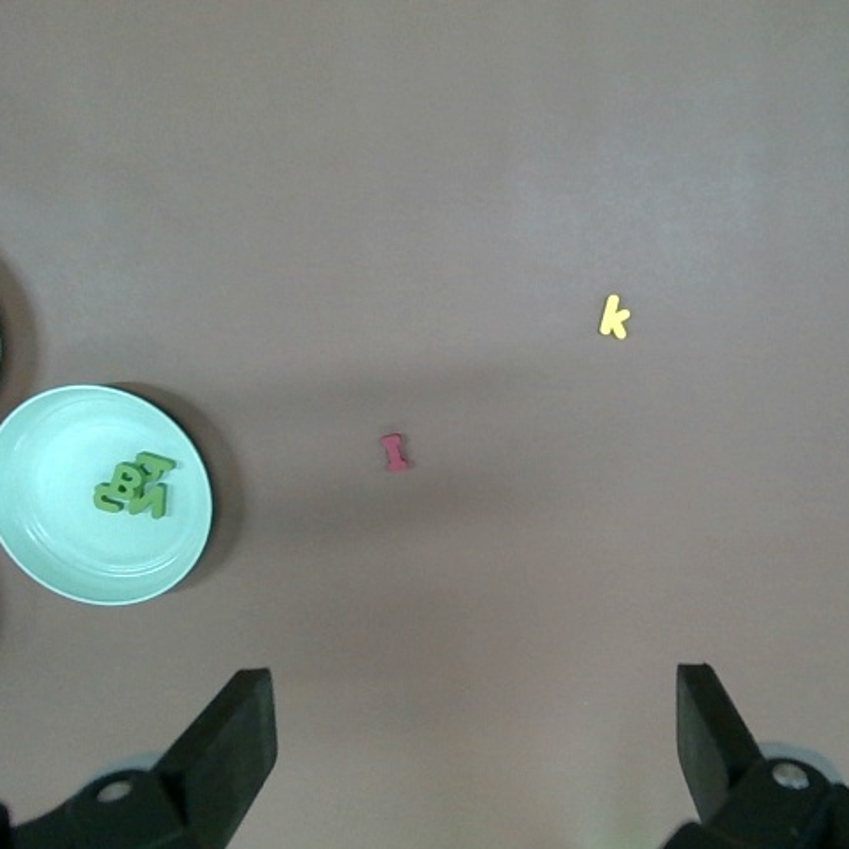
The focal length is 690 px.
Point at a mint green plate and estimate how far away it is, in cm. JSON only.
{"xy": [61, 446], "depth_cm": 59.7}
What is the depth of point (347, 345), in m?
0.584
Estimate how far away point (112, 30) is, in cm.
53.7
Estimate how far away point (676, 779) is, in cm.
66.1
